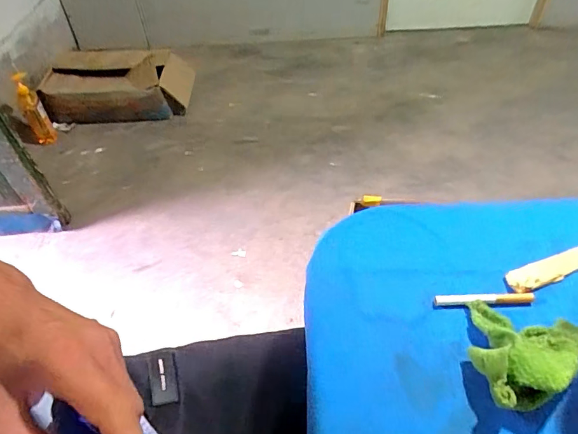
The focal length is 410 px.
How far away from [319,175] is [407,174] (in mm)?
337

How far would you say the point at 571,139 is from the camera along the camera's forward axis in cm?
146.5

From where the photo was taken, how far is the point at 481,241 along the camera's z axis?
0.409 metres

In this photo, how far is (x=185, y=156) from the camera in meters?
1.529

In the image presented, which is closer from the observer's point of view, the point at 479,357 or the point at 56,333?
the point at 56,333

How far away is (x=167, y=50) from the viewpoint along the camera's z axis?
1986 millimetres

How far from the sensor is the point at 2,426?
0.749ft

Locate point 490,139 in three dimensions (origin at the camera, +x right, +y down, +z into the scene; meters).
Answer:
(0.734, -0.282, 1.506)

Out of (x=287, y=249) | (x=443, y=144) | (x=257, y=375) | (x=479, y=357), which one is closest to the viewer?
(x=479, y=357)

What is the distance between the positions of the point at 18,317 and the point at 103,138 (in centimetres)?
152.9

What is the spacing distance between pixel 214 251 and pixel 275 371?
83.5 cm

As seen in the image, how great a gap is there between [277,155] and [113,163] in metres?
0.620

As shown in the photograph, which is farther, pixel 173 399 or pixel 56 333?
pixel 173 399

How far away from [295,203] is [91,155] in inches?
33.49

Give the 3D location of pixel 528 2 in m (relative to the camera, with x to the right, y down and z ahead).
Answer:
(1.298, -1.160, 2.240)

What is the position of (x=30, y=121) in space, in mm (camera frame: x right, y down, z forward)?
(-1005, -369, 1596)

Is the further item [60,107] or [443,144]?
[60,107]

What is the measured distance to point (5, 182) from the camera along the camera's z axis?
1143 millimetres

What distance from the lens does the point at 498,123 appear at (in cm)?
153.6

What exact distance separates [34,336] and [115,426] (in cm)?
7.3

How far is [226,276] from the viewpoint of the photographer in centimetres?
117.3

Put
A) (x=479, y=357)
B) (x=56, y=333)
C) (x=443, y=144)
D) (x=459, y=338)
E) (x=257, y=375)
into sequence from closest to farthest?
(x=56, y=333)
(x=479, y=357)
(x=459, y=338)
(x=257, y=375)
(x=443, y=144)

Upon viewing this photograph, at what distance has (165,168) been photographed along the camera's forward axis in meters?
1.532
